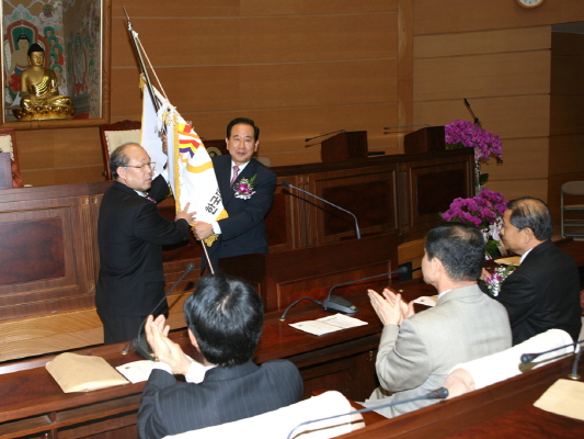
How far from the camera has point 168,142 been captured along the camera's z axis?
3367 mm

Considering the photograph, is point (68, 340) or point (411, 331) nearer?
point (411, 331)

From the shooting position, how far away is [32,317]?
11.6 ft

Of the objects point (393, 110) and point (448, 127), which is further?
point (393, 110)

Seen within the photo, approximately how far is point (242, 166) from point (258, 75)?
336 cm

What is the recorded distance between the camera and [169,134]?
11.0 feet

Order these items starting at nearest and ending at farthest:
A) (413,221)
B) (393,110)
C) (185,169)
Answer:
1. (185,169)
2. (413,221)
3. (393,110)

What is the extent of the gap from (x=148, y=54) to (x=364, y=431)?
5.44m

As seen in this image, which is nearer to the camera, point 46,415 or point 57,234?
point 46,415

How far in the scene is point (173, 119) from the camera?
335 cm

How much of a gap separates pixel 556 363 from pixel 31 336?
2.90 metres

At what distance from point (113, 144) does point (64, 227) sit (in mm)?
2039

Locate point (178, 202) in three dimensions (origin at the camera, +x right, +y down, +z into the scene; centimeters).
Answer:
(-61, -9, 333)

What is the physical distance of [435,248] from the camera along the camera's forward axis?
6.60 ft

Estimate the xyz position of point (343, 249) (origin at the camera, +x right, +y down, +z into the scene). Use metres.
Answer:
(0.25, 0.15, 3.09)

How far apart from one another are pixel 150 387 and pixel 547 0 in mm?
7030

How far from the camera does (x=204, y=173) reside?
3.25 meters

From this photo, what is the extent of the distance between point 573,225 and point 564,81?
1766mm

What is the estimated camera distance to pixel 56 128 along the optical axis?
19.0ft

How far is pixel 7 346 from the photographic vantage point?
3.49 m

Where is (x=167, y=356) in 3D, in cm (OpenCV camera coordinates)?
(-32, 35, 161)

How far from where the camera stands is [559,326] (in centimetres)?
237

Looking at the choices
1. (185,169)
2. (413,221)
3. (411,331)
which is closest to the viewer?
(411,331)
